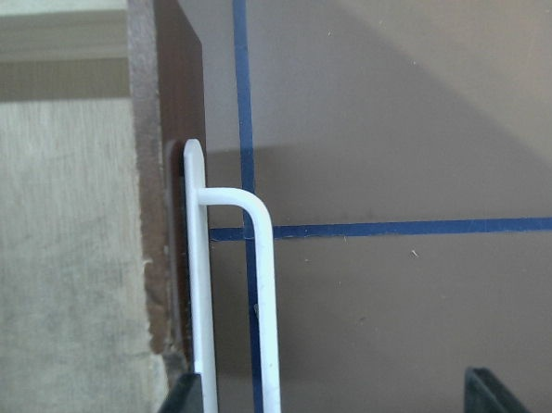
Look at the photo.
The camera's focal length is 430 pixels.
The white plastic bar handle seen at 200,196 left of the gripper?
Yes.
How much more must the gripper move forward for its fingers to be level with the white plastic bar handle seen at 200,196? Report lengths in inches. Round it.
1
